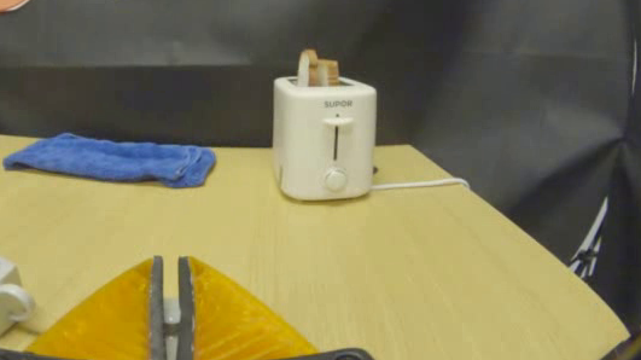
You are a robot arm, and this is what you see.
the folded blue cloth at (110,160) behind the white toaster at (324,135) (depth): 8.4 centimeters
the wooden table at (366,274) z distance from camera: 34.9 centimeters
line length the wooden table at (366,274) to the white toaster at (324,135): 20.2 centimeters
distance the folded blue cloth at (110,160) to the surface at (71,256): 28.7 centimeters
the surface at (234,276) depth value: 33.5 centimeters
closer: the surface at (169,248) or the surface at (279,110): The surface at (169,248)
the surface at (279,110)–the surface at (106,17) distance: 43.5 centimeters
